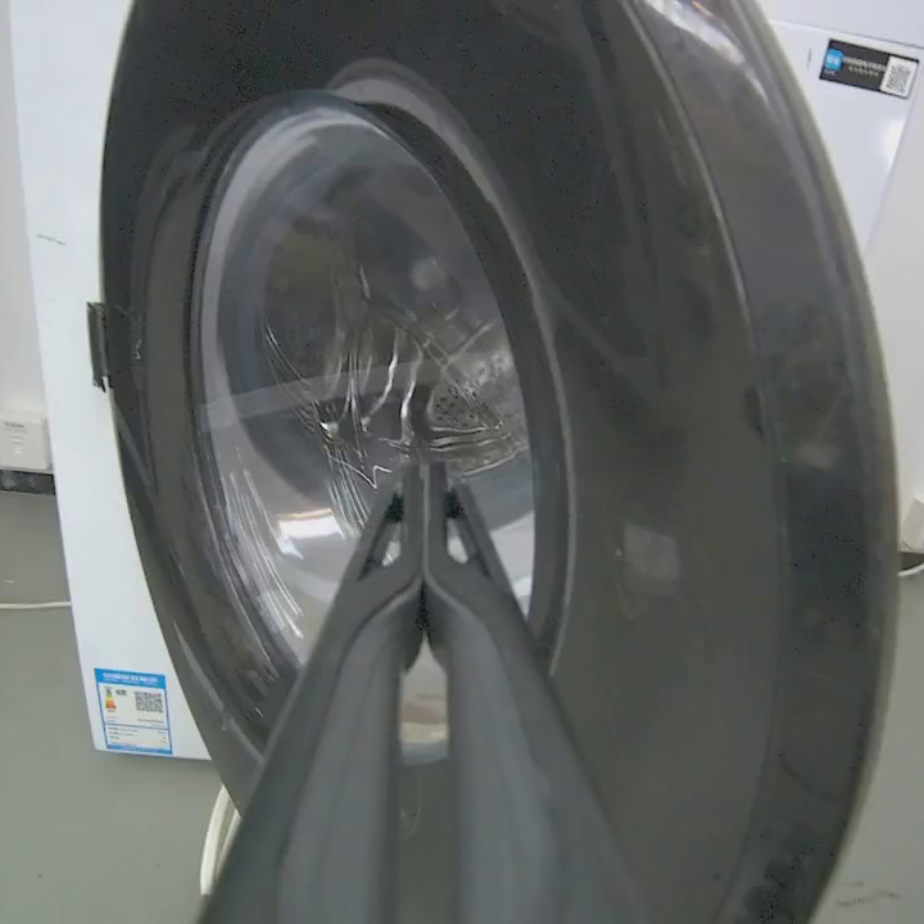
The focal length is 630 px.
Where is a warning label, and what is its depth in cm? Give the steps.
Pixel: (128, 691)
Opposite edges: (102, 714), (167, 709)
Span in the image = sqrt((167 - 102)^2 + (714 - 709)^2) = 65 px
Real span: about 6.7 cm
Depth = focal length * real span / span in the image = 630 * 6.7 / 65 = 64.9 cm
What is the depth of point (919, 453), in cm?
109.8
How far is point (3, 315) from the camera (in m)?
1.02
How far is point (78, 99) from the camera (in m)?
0.41
